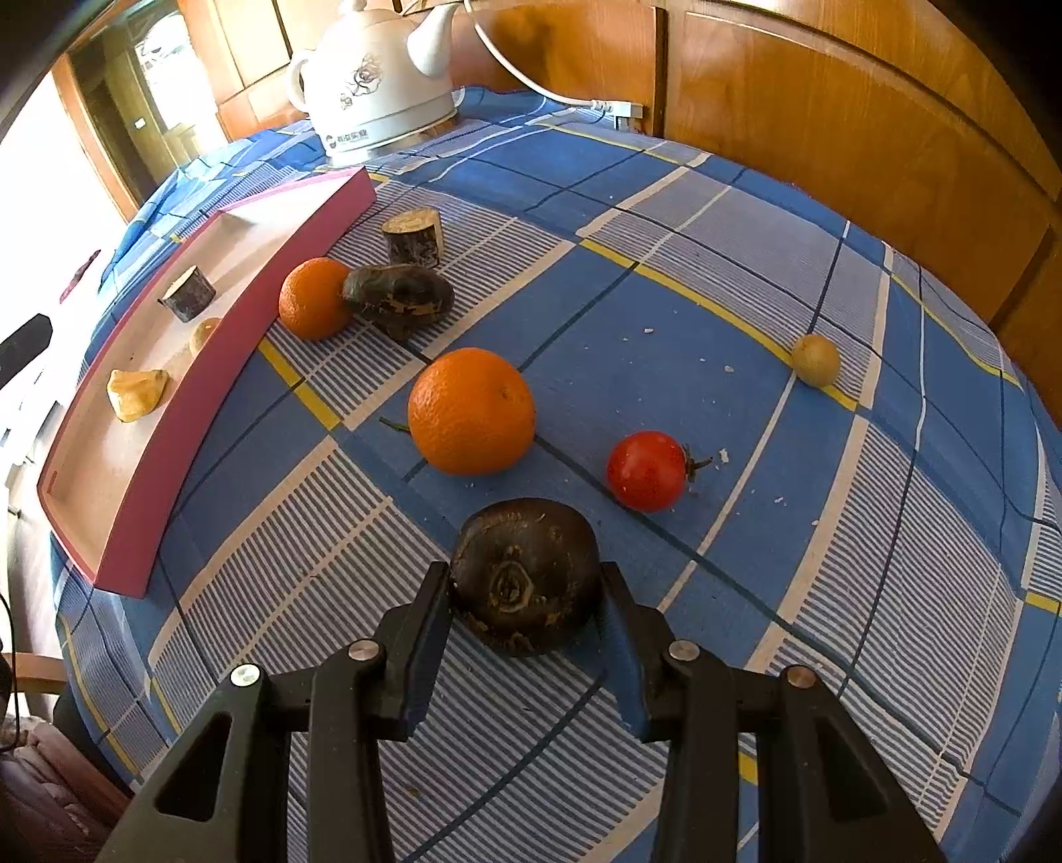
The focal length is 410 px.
Q1. If a detector's box for the small glossy red fruit located at (650, 469) landed squarely on the tan ball located at (816, 360), is the box displaced to the right or left of where it belongs?
A1. Right.

Q2. If a cloth were dragged sideways across the view toward the right, which would be the final one it met, the small glossy red fruit located at (650, 469) or the larger orange ball located at (470, 403)?
A2. The small glossy red fruit.

Q3. If the arm picks up objects in order from the right of the image to the left, which does it grab first, the tan ball located at (816, 360) or the larger orange ball located at (470, 403)?
A3. The tan ball.

